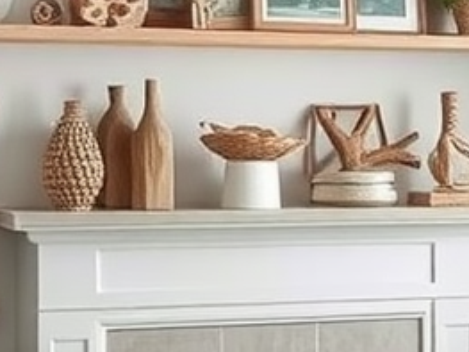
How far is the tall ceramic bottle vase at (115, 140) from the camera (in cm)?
600.4
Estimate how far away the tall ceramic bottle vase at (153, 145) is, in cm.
592.2
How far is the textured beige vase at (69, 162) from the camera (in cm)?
586.7
